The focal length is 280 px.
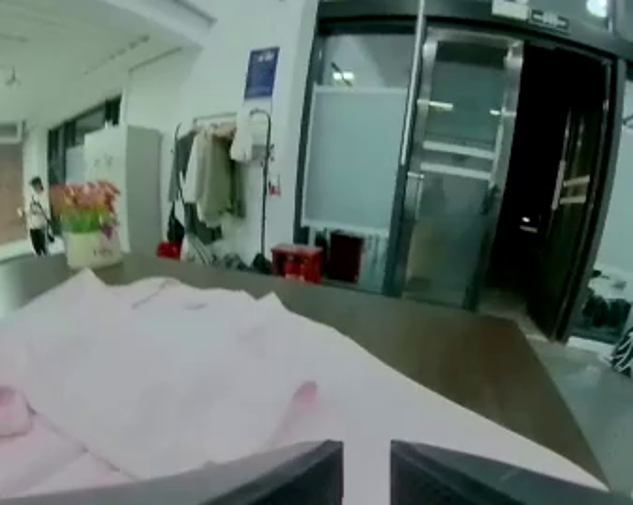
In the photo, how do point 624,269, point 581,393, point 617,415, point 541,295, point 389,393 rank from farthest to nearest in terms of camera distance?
point 541,295
point 624,269
point 581,393
point 617,415
point 389,393

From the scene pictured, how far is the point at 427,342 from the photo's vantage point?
315 mm

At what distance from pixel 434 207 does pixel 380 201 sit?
46.5 centimetres

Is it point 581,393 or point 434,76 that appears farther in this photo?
point 434,76

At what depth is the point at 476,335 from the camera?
0.34 metres

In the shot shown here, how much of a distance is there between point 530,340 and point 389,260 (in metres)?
1.40

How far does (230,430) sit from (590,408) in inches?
78.14

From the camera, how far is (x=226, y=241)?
2.70 meters

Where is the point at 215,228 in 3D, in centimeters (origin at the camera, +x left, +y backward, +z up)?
(93.0, -261.8, 23.6)

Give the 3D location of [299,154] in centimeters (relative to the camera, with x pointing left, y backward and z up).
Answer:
(16.3, -258.6, 88.4)

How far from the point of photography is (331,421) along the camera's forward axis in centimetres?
17.5

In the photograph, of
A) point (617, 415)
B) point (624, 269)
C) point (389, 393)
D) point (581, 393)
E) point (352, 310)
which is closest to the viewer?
point (389, 393)

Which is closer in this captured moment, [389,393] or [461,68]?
[389,393]

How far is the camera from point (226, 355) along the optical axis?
0.839 ft

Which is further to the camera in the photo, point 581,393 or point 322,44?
point 322,44

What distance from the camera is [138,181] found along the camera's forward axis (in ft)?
8.98

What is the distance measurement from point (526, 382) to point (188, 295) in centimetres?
46.4

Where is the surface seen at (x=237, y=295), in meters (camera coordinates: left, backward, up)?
(0.118, -0.416, -0.061)

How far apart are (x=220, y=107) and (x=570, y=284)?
3.38 m

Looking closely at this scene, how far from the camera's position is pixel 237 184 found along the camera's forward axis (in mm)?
2398

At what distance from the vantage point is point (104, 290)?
39.9cm

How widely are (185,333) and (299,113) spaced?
251.8 centimetres

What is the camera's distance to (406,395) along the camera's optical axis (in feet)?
0.67
